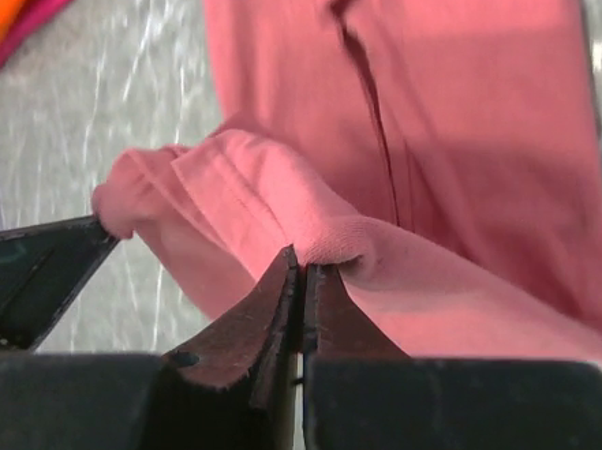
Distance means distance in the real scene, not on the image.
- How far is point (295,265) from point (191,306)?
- 35.1 cm.
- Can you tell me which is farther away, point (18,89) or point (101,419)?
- Point (18,89).
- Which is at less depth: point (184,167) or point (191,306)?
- Point (184,167).
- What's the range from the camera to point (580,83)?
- 23.2 cm.
